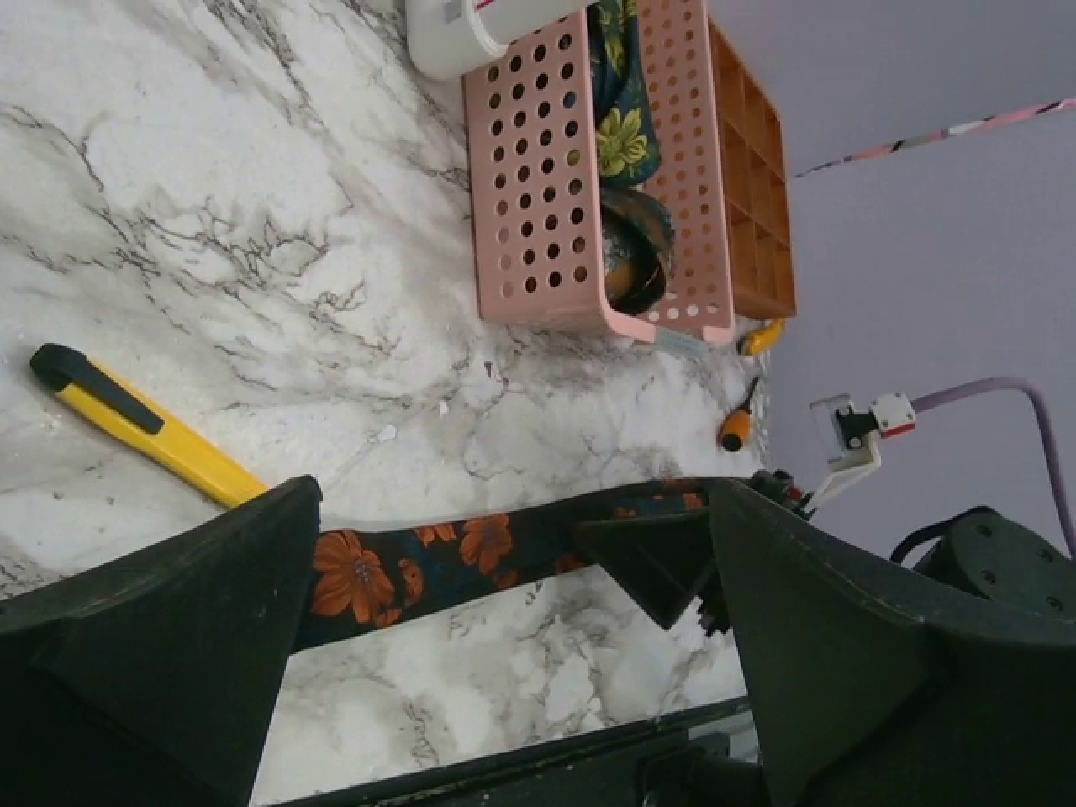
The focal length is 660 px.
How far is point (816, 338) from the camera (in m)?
0.900
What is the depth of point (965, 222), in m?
0.837
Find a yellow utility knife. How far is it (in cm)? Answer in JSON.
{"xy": [79, 382], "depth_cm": 19.3}
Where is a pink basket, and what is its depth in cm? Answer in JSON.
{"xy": [528, 101], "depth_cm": 34.5}
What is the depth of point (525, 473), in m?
0.400
